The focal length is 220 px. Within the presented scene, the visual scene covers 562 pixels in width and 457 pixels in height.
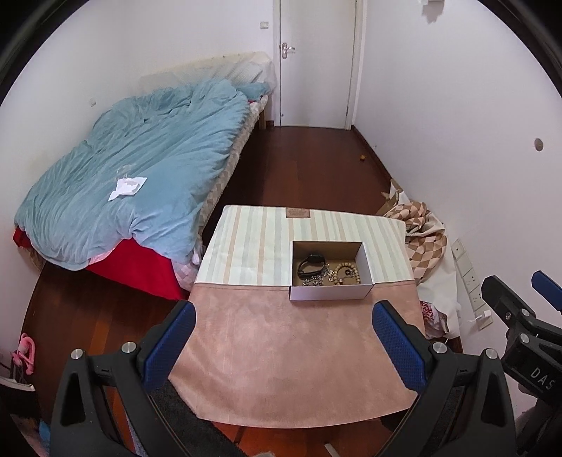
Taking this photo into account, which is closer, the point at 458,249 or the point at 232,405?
the point at 232,405

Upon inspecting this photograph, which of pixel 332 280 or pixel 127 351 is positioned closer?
pixel 127 351

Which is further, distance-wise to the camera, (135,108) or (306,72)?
(306,72)

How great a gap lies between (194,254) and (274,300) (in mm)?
295

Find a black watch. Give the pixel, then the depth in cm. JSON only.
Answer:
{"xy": [311, 263], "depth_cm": 53.8}

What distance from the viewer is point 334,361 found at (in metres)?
0.379

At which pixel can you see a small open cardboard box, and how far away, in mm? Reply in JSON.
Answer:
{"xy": [330, 291], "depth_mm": 437}

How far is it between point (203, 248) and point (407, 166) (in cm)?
135.5

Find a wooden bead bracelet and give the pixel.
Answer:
(347,272)

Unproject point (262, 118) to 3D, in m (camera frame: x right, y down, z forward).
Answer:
(-0.225, -1.356, 2.174)

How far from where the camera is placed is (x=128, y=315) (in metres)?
0.841

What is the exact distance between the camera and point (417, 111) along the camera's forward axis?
98.7 cm

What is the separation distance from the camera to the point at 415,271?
2.660ft

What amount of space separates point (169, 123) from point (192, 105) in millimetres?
347

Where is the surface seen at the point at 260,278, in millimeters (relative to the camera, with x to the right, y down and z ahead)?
(-54, 95, 512)

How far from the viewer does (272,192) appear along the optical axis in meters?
1.458

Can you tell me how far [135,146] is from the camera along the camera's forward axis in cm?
84.3

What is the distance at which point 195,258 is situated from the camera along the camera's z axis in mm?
612

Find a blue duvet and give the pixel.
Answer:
[140, 168]

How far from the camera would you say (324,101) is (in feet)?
6.843

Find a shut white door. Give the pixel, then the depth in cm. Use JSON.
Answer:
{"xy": [316, 63], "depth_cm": 172.7}

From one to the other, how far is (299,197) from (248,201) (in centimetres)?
34.1
